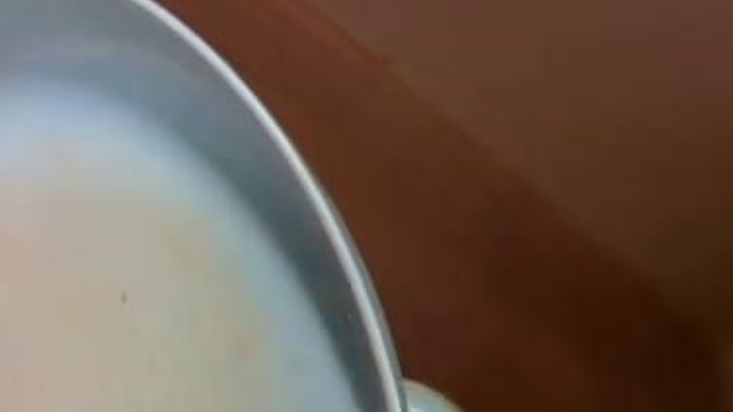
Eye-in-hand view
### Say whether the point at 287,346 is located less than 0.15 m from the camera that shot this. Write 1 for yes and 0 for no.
1

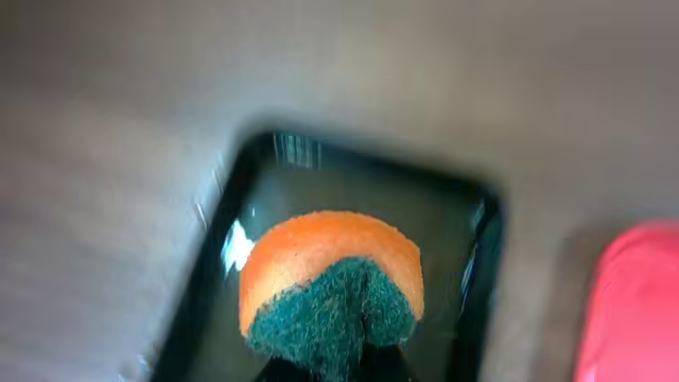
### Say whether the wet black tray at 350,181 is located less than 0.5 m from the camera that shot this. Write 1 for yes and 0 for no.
1

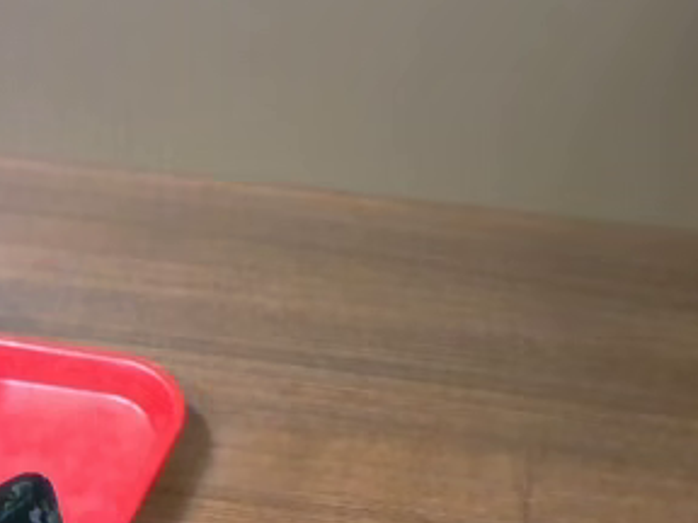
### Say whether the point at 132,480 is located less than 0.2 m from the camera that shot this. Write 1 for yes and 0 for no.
0

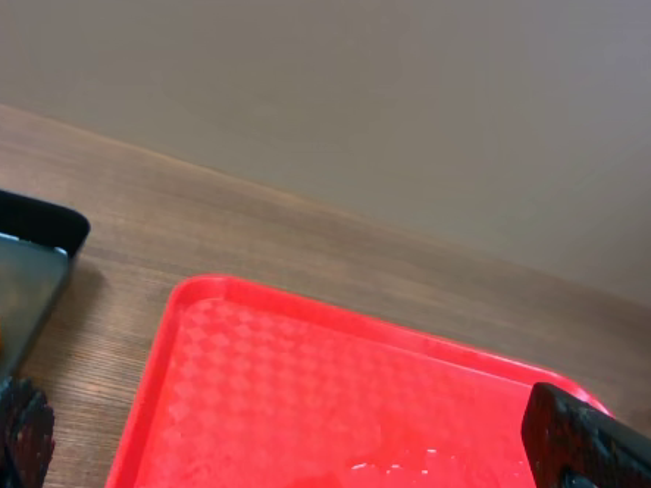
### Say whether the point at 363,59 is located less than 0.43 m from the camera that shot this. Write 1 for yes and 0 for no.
0

